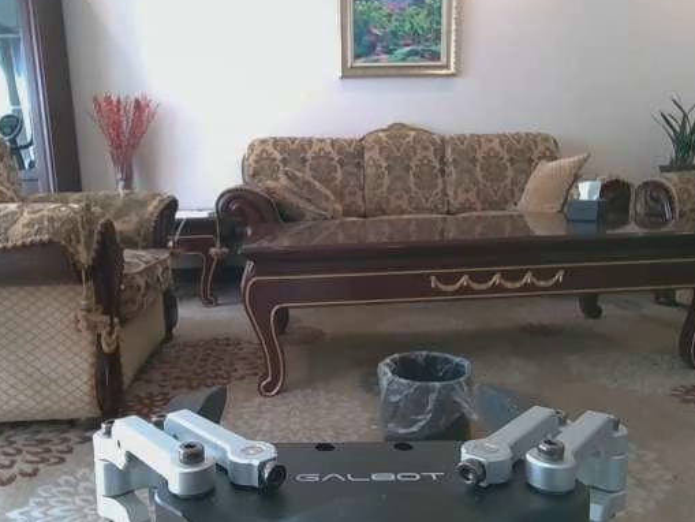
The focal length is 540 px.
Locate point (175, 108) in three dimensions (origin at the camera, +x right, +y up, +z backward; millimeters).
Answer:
(-1154, 1020, -3574)

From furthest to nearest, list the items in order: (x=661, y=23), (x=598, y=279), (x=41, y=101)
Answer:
(x=661, y=23), (x=41, y=101), (x=598, y=279)

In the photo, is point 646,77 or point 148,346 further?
point 646,77

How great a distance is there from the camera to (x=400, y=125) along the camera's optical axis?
11.989 feet

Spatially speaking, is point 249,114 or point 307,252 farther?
point 249,114

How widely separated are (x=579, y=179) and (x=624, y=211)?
0.968 ft

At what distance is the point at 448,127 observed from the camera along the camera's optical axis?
12.423 ft

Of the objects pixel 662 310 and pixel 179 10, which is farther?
pixel 179 10

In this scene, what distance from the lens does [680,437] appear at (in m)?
1.47

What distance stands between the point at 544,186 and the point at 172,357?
234.6 cm

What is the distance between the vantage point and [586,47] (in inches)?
148.98

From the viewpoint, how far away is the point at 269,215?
2.87 m

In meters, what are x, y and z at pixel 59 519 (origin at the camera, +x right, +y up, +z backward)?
(-0.634, -0.570, -1.137)

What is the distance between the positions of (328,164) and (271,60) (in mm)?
838

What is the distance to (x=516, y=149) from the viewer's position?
139.09 inches

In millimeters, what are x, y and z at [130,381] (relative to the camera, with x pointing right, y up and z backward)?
(-737, -411, -1784)

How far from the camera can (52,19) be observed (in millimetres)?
3234

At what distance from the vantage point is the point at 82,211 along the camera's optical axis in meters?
1.38

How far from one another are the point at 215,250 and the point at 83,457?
5.270 ft

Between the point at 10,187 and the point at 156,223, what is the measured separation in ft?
1.85

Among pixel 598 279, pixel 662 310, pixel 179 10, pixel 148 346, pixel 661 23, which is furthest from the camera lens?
pixel 661 23

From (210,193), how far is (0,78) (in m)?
1.40

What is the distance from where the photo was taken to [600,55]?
149.62 inches
